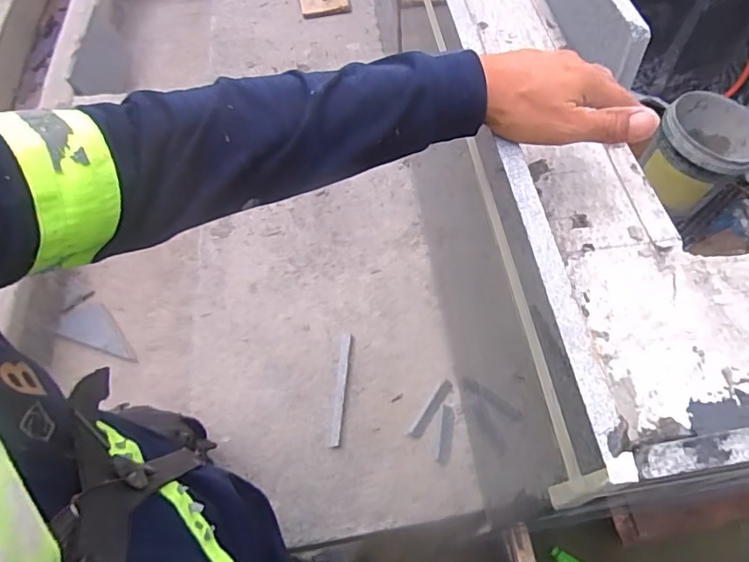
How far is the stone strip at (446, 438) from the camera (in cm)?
76.6
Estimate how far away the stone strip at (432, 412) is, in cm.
77.8
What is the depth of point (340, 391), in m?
0.80
